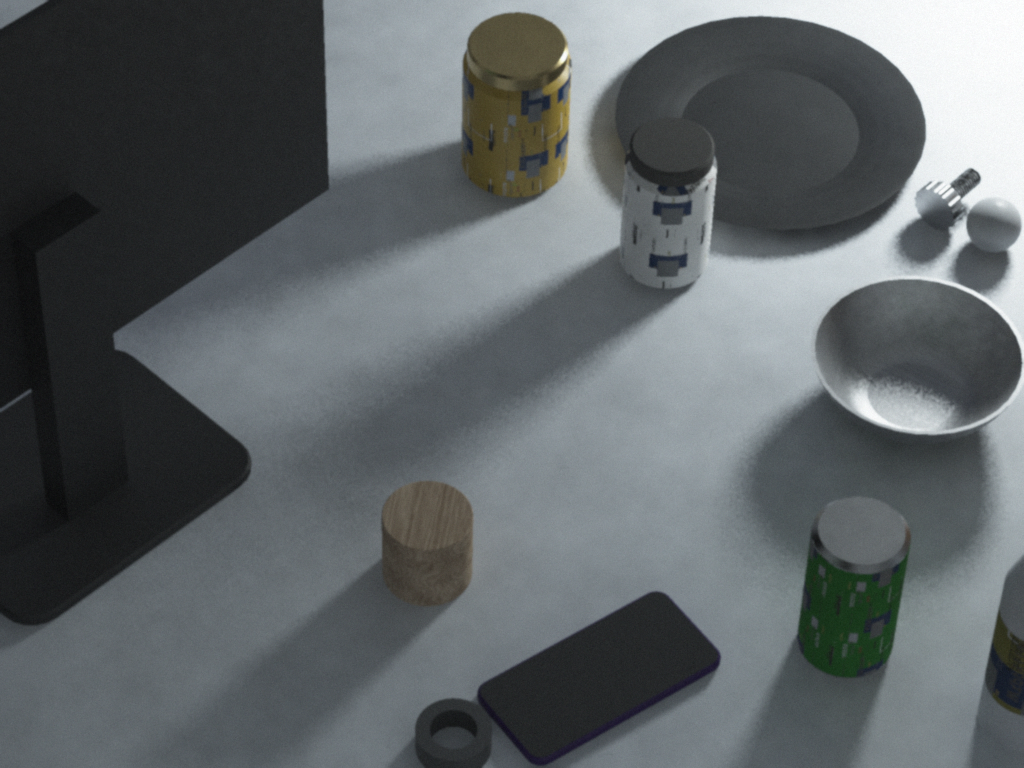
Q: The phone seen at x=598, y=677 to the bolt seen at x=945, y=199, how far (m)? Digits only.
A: 0.5
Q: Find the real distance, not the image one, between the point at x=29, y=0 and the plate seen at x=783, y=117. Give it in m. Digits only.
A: 0.6
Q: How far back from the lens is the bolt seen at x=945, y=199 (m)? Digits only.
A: 2.5
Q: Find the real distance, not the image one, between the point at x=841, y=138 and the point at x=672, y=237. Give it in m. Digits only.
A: 0.2
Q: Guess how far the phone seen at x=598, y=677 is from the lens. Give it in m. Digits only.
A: 2.2
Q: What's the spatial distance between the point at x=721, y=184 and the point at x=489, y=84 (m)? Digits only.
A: 0.2
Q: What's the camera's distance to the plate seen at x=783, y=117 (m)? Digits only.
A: 2.6
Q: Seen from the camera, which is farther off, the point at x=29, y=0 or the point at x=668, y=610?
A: point at x=29, y=0
